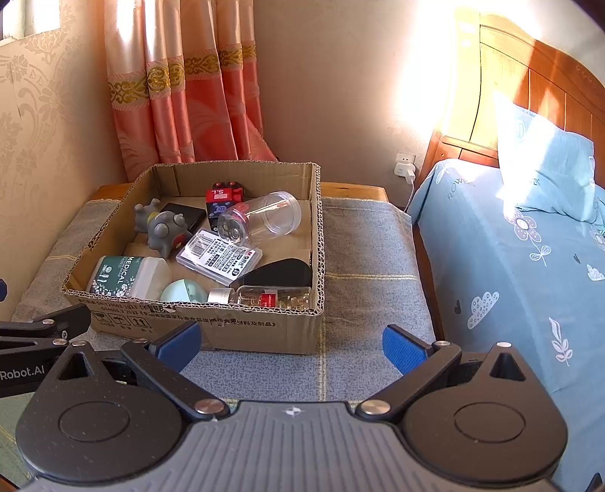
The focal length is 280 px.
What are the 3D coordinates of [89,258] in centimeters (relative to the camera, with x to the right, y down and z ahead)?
(-22.3, 0.0, 25.1)

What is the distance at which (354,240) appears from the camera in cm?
38.0

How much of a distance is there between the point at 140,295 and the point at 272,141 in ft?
3.142

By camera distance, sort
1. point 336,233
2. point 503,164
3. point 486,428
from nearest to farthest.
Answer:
point 486,428 → point 336,233 → point 503,164

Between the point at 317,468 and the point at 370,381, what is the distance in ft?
0.767

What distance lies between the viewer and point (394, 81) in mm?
864

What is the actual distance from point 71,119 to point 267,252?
45.3cm

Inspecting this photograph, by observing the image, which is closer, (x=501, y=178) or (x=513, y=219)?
(x=513, y=219)

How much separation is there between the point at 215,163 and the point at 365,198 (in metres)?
0.247

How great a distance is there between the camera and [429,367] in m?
0.071

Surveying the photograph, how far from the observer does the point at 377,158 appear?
110.4 centimetres

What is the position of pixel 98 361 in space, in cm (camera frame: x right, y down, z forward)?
(-5.9, 3.1, 6.6)

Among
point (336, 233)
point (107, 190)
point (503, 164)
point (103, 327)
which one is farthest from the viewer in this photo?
point (503, 164)

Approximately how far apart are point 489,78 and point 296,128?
77.7 cm

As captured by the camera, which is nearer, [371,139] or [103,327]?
[103,327]

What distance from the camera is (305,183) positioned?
40.2cm

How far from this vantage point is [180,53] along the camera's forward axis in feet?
1.376

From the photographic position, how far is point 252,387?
24.0 centimetres

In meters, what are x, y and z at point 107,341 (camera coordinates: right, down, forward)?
(-0.207, 0.093, 0.256)

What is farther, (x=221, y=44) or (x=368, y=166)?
(x=368, y=166)

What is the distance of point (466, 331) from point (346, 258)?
0.508m

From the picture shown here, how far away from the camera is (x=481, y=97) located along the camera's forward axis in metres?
0.692

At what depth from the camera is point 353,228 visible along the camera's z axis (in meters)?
0.397
